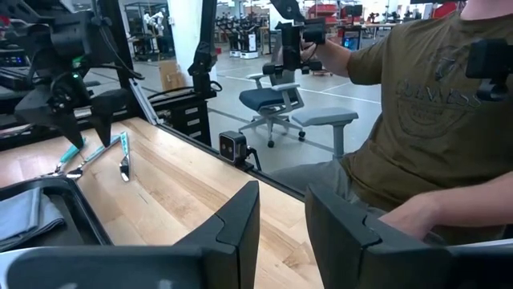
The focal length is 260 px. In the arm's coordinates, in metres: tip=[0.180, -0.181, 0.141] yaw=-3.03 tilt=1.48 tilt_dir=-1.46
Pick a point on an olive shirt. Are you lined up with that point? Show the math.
Olive shirt: at (433, 104)
Where the gripper would land if lowered straight down: below the image
Gap right in the image: about 0.284 m
Gap up in the image: about 0.335 m
Image right, in the arm's axes = (cos(yaw), sin(yaw)) = (cos(-3.03), sin(-3.03)) = (-0.994, -0.111)
Image up, in the arm's axes = (-sin(yaw), cos(yaw)) = (0.111, -0.994)
Move = gap right * image right + gap up * image up = 0.284 * (-0.994, -0.111) + 0.335 * (0.111, -0.994) = (-0.245, -0.365) m
Target = tip + move = (0.180, -0.181) + (-0.245, -0.365) = (-0.065, -0.546) m
Distance to move = sqrt((-0.245)^2 + (-0.365)^2) = 0.440 m
Lined up (within 0.02 m)? 0.440 >= 0.02, so no
